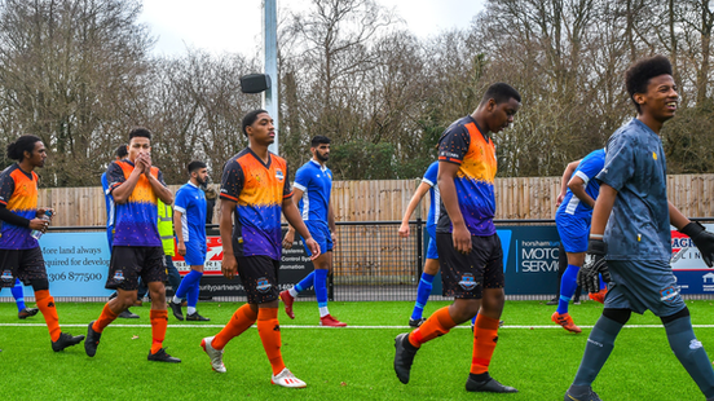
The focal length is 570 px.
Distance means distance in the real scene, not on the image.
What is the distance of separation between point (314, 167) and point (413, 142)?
12.6 meters

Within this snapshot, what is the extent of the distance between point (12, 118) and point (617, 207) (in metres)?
21.4

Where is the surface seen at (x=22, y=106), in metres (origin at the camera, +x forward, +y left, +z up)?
(19.72, 11.40, 3.20)

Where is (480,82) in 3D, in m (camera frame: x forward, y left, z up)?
(17.54, -3.82, 3.66)

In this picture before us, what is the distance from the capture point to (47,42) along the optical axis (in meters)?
19.8

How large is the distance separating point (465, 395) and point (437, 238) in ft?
3.45

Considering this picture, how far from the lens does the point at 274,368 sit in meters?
4.10

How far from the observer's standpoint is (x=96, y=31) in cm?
2078

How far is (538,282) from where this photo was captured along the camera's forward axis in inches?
350

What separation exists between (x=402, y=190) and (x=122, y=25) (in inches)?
539

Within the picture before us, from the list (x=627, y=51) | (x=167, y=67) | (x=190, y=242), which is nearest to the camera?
(x=190, y=242)

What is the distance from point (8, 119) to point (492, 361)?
66.9ft

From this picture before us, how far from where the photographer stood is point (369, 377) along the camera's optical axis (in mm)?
4325

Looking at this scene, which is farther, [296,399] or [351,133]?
[351,133]

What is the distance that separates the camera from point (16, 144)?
536cm

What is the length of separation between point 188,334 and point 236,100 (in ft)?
48.4

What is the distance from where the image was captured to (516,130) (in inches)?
664

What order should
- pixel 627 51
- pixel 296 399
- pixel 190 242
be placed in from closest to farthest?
pixel 296 399 → pixel 190 242 → pixel 627 51

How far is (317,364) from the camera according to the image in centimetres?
481

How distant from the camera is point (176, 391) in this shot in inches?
158

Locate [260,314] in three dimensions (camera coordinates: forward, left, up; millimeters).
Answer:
(3990, 671, -798)

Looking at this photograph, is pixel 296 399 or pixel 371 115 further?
pixel 371 115

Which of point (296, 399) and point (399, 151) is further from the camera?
point (399, 151)
